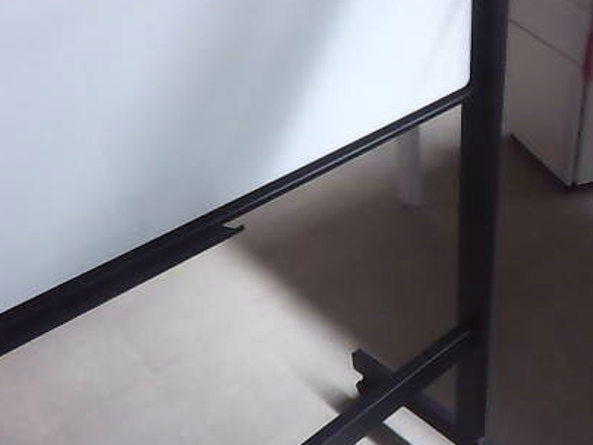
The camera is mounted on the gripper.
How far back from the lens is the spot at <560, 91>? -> 1.72 m
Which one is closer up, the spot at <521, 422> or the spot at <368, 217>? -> The spot at <521, 422>
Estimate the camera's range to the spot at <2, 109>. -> 0.42 m
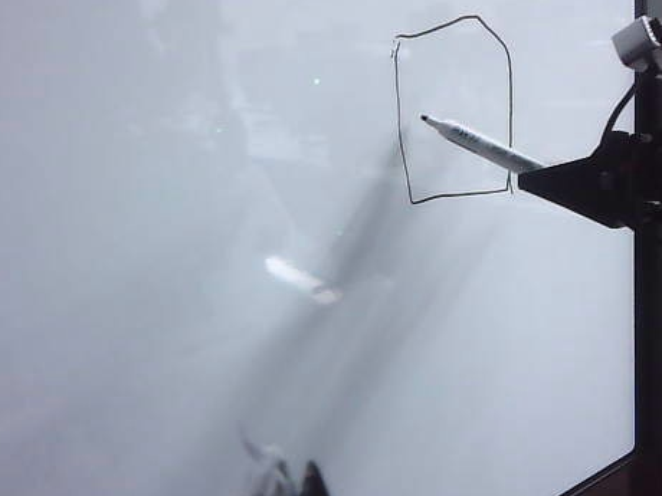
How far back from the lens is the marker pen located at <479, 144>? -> 0.48 m
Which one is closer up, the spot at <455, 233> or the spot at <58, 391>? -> The spot at <58, 391>
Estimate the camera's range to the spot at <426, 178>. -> 0.55 m
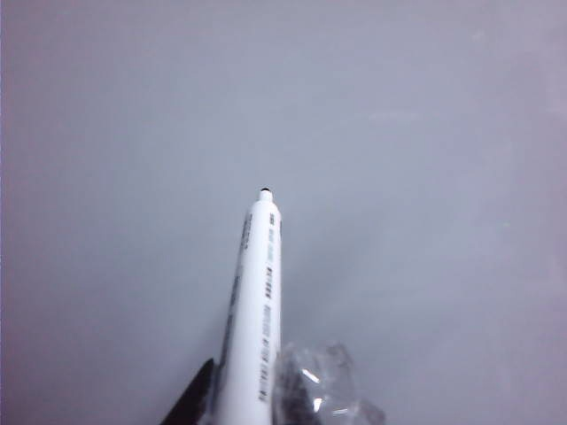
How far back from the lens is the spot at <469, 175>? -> 0.27 m
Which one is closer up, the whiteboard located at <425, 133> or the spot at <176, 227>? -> The whiteboard located at <425, 133>
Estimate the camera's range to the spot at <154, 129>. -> 0.33 m
